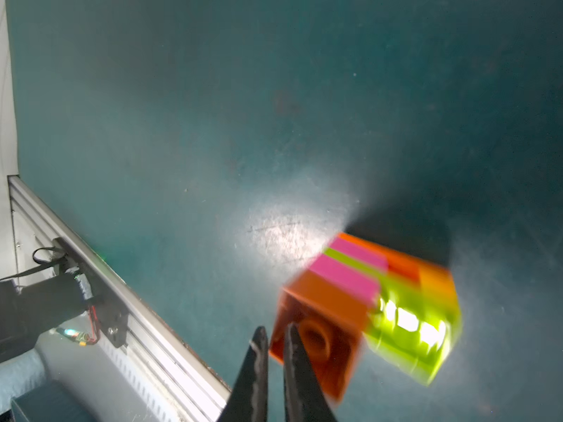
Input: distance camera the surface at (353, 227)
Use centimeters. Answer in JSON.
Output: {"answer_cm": 15.8}
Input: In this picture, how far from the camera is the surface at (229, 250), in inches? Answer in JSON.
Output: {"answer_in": 8.3}
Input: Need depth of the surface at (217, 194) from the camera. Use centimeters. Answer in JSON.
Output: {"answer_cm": 20.7}
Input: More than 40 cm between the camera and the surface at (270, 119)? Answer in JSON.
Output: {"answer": false}
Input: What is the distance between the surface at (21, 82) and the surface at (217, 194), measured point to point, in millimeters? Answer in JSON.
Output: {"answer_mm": 422}
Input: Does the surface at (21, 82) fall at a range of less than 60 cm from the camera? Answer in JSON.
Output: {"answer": true}
